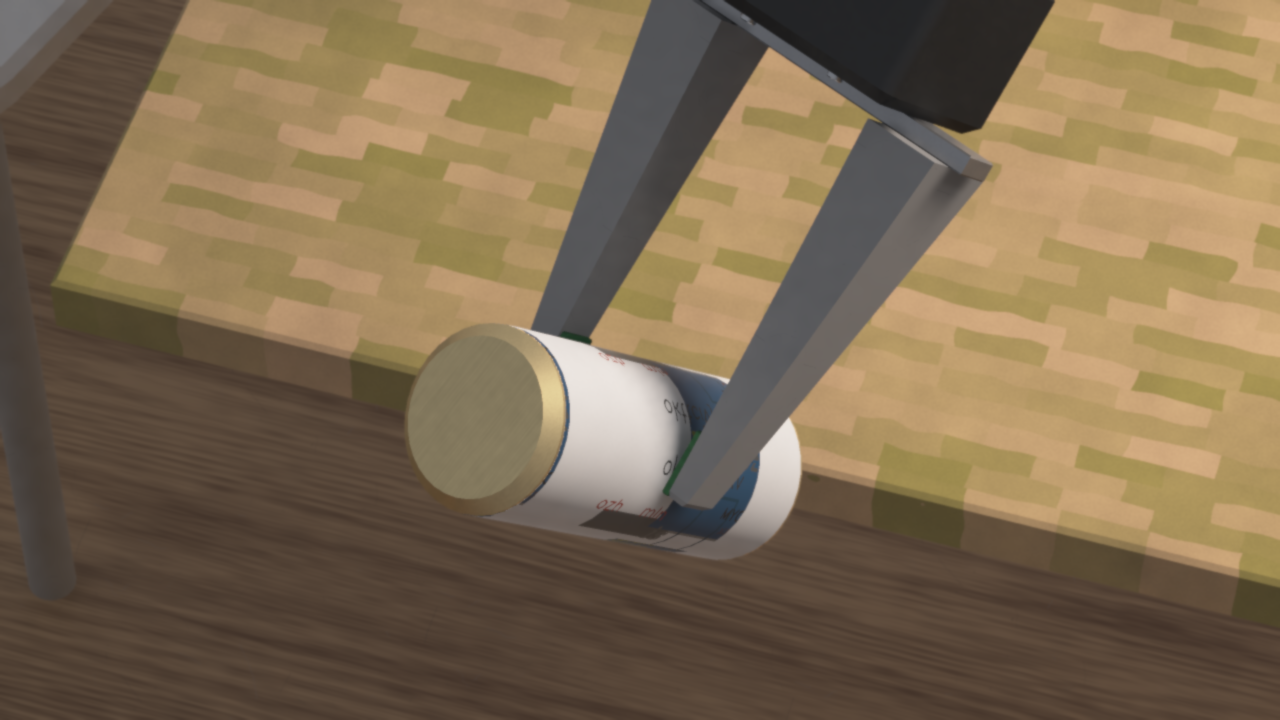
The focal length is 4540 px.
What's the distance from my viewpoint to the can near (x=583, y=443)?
In camera coordinates, the can near (x=583, y=443) has a depth of 1.24 metres.
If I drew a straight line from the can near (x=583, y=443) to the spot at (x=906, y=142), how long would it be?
A string stretched from the can near (x=583, y=443) to the spot at (x=906, y=142) would measure 0.12 metres.
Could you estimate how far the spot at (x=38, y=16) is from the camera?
The spot at (x=38, y=16) sits 2.33 metres from the camera.
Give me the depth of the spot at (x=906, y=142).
The range from the camera to the spot at (x=906, y=142) is 1.24 metres.
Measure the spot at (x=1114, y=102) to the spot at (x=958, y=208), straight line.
The spot at (x=1114, y=102) and the spot at (x=958, y=208) sit about 0.49 metres from each other.
